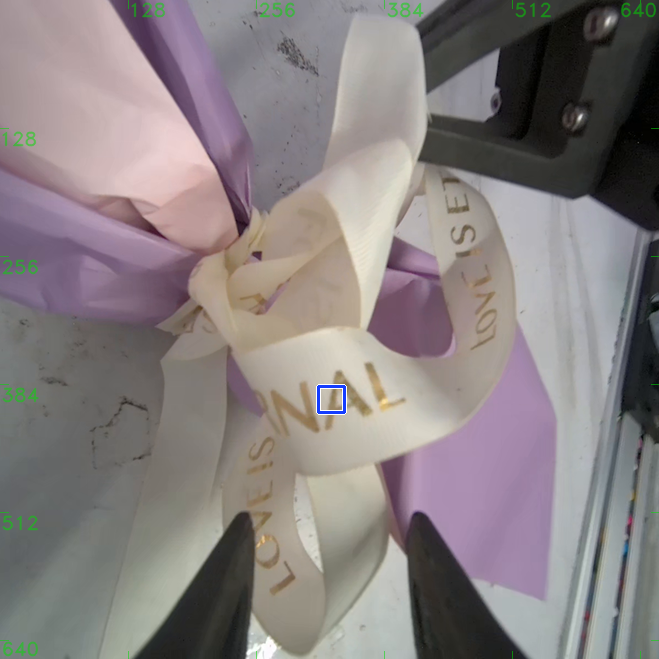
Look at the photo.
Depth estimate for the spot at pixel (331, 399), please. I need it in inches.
approximately 3.1 inches
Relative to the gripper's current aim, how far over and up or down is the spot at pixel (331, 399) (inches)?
0.0 inches to the left, 1.5 inches up
